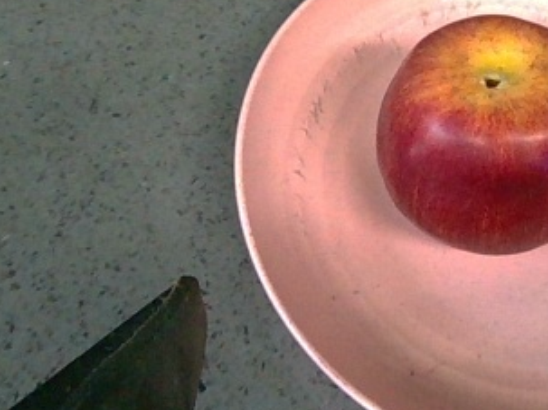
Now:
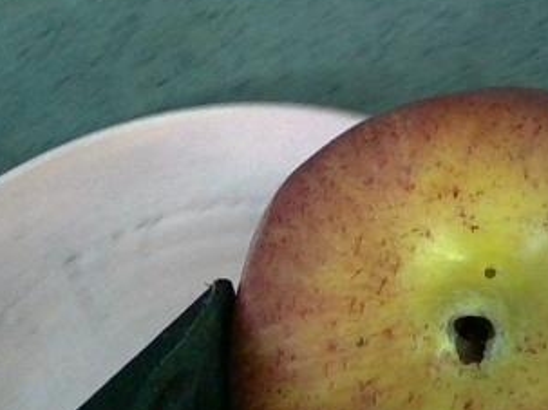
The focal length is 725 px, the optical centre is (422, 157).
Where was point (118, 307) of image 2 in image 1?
hidden
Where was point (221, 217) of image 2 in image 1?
[514, 13]
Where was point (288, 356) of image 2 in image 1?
moved
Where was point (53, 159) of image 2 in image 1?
out of view
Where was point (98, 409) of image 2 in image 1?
on the gripper
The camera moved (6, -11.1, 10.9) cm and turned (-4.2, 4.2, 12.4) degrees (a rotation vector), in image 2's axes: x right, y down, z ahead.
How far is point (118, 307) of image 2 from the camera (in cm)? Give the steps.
Match in image 1: hidden, so can't triangulate
Estimated depth ≈ 20.1 cm
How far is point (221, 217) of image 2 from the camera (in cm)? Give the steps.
Match in image 1: (514, 13)
Lens distortion: small
Corrected for the turn = (514, 13) rotated by (4.2, -4.2, -12.4) degrees = (423, -53)
Parallax in y = -53 − 217 = -270 px
Pixels from centre = -53 − 157 = -210 px
Depth = (focal length × move down − pixels from centre × move ahead) / parallax = (725 × (-11.1) − (-210) × 10.9) / (-270) = (-8047.5 − (-2289)) / (-270) = -5758.5 / (-270) = 21.3 cm
